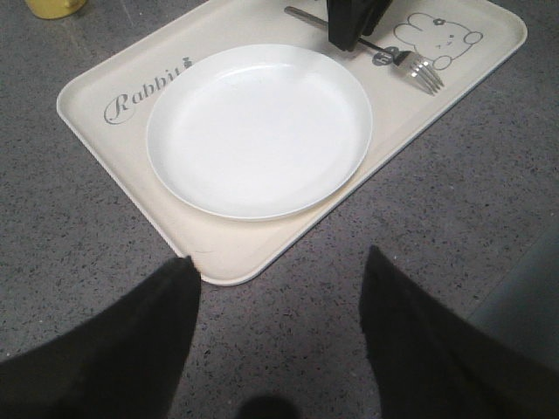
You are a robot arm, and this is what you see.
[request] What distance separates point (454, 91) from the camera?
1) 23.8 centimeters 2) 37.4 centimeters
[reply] 2
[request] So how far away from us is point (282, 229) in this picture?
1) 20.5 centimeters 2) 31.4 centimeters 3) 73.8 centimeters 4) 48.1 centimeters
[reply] 2
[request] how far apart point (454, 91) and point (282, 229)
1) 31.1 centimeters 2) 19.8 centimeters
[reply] 2
